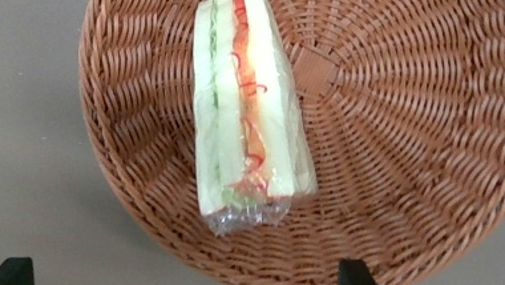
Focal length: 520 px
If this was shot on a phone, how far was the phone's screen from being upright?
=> ~77 degrees.
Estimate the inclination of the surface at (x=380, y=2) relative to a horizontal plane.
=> ~4 degrees.
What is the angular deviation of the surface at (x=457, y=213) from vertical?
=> ~29 degrees.
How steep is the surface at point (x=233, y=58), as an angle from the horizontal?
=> ~42 degrees.
